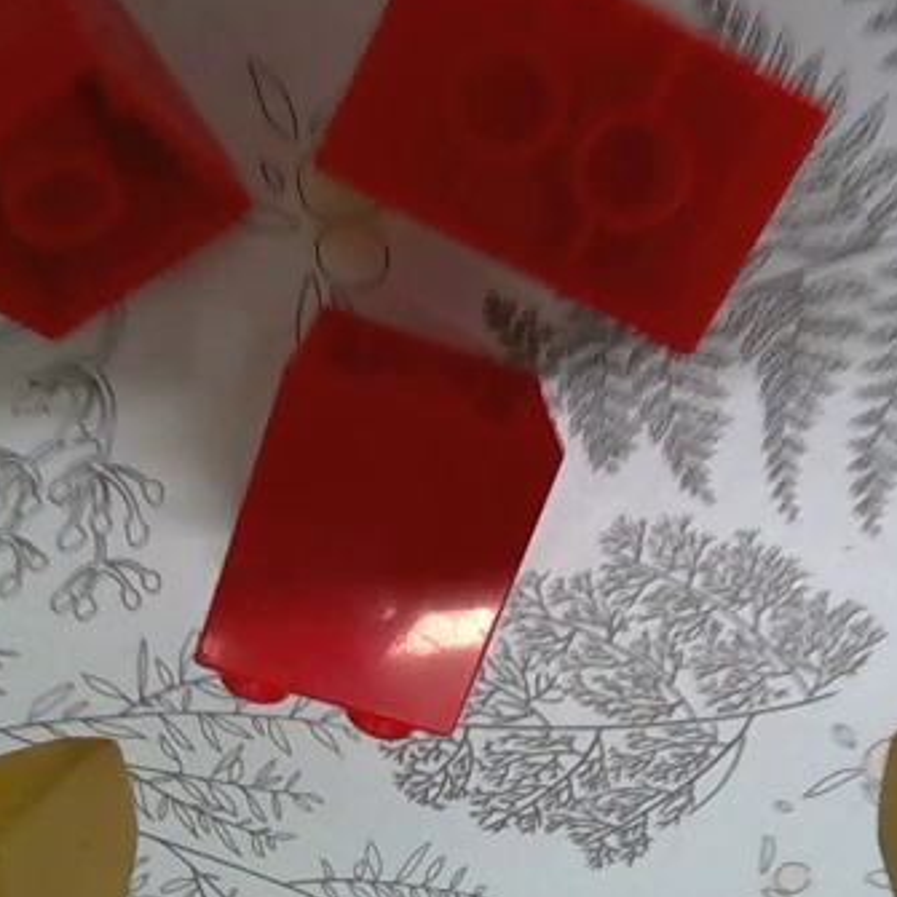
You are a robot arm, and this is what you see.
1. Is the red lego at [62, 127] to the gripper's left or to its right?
left
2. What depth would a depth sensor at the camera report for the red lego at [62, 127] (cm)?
11.5
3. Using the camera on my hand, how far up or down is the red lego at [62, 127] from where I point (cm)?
4.9 up
